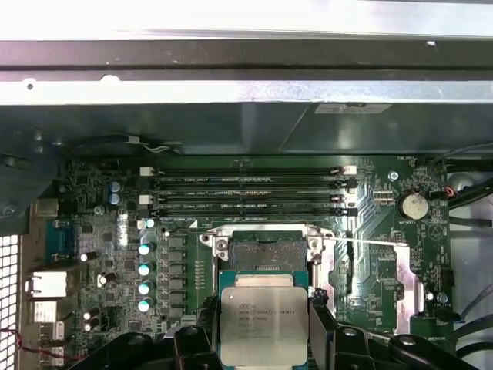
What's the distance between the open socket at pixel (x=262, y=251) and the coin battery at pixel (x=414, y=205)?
12.2 cm
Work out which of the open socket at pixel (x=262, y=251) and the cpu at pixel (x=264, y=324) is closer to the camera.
the cpu
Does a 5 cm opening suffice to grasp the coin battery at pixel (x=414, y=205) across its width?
yes
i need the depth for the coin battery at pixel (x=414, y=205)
23.3 cm
